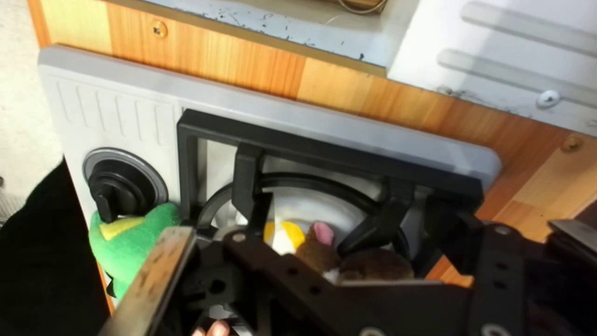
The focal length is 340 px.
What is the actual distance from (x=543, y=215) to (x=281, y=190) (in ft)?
0.455

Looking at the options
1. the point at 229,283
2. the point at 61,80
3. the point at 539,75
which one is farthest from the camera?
the point at 61,80

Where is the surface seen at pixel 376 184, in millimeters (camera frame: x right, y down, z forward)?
(36, 7, 158)

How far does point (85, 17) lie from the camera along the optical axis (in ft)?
0.504

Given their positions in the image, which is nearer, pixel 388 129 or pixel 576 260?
pixel 576 260

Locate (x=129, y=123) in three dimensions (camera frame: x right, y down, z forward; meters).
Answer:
(-0.082, -0.022, 0.168)

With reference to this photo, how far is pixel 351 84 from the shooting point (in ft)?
0.501

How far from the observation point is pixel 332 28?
18.0 cm

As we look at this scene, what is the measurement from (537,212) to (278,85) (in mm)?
150

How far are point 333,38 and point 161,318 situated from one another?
14.2 centimetres

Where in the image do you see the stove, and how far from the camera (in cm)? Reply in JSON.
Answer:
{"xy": [131, 88], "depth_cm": 15.5}

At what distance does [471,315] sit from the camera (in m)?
0.074

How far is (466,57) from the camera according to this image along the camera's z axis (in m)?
0.137

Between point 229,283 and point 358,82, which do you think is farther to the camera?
point 358,82

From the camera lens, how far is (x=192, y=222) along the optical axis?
19.3 centimetres

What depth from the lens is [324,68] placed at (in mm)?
150

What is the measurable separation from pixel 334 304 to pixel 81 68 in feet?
0.500

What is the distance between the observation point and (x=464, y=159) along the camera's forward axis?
0.502ft
